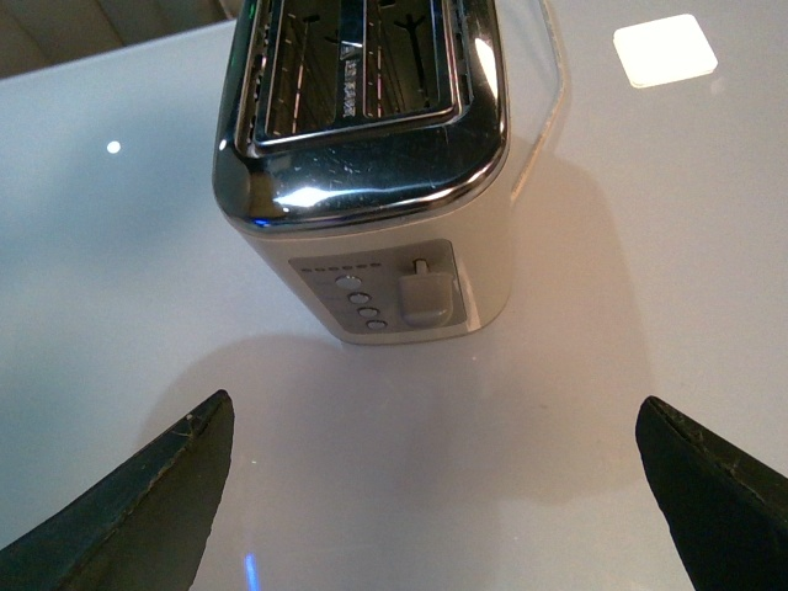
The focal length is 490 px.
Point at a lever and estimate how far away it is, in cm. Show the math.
Location: (425, 296)
Endpoints: (400, 293), (452, 293)
Size in the image = 452 − 400 = 52 px
Actual size ≈ 2.8 cm
Distance = focal length × actual size / size in the image = 490 × 2.8 / 52 = 26.4 cm
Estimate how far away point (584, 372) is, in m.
0.349
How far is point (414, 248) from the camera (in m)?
0.232
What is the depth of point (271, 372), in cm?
39.9
